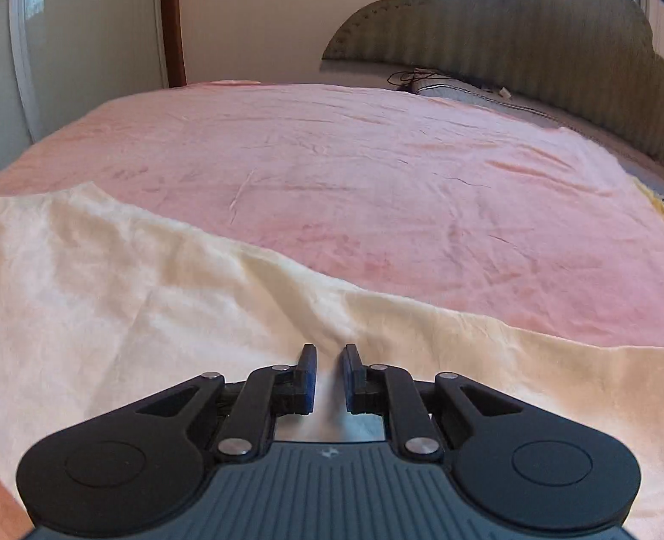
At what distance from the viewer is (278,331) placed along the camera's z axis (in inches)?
5.67

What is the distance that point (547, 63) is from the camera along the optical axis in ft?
2.889

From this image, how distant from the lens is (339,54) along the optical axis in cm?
112.1

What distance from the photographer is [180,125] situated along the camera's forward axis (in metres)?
0.425

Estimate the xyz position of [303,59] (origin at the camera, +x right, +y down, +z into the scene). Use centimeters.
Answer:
(-12.3, -92.4, 118.5)

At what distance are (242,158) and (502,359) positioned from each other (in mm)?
298

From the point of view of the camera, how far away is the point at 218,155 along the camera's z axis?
0.326 meters

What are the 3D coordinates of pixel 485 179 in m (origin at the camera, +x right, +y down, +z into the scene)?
(0.152, -0.091, 0.284)

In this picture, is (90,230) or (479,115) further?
(479,115)

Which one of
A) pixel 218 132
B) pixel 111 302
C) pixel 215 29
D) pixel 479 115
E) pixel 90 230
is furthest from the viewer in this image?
pixel 215 29

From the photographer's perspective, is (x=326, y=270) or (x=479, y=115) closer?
(x=326, y=270)

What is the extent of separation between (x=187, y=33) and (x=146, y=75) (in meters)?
0.305

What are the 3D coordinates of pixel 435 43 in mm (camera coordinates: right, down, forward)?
(411, -908, 997)

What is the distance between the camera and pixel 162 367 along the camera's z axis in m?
0.125

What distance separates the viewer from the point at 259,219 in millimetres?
228

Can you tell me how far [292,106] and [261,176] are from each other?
26.3 cm

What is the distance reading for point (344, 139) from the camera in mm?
346

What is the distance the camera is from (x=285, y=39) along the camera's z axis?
1.129 m

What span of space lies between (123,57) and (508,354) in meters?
1.587

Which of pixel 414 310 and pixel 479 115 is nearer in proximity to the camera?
pixel 414 310

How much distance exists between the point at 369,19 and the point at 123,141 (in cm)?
111.5

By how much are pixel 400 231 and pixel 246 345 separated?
13.2cm

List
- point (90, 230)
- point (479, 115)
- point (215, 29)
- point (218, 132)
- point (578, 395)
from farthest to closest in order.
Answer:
point (215, 29)
point (479, 115)
point (218, 132)
point (90, 230)
point (578, 395)
